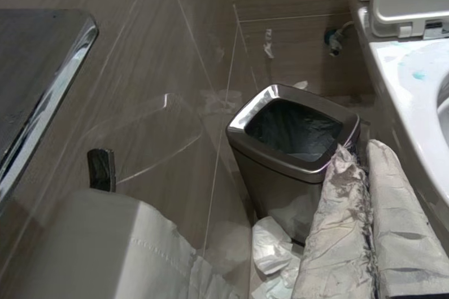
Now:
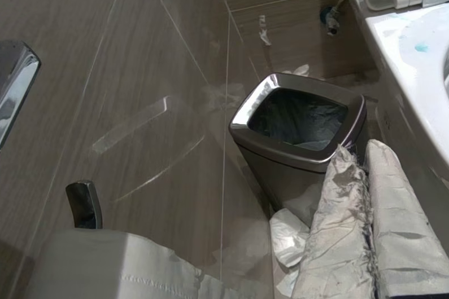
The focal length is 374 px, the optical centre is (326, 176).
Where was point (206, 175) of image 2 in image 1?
[199, 172]
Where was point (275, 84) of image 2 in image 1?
[275, 95]
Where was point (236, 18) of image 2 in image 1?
[244, 29]
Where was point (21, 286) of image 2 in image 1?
[22, 245]
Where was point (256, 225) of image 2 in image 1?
[239, 230]
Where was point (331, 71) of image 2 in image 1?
[328, 90]
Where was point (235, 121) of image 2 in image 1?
[232, 124]
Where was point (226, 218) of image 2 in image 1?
[212, 217]
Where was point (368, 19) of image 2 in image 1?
[371, 44]
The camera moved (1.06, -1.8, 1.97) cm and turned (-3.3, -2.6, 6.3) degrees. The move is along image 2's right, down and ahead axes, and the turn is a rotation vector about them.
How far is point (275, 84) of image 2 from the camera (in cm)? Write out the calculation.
Same point in image 1: (275, 95)
Lens distortion: small
Without the rotation = (275, 95) rotated by (3.3, 2.6, -6.3) degrees = (282, 78)
Shift in x = 282 - 275 = 7 px, too small to triangulate
Depth: about 72.7 cm
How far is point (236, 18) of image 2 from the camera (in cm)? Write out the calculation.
Same point in image 1: (244, 29)
Lens distortion: small
Without the rotation = (244, 29) rotated by (3.3, 2.6, -6.3) degrees = (243, 14)
Shift in x = 243 - 236 = 7 px, too small to triangulate
Depth: about 95.6 cm
